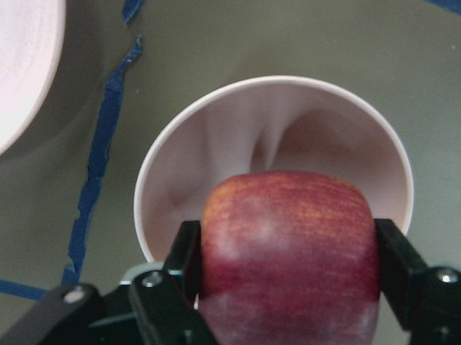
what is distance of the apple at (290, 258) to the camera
12.7 cm

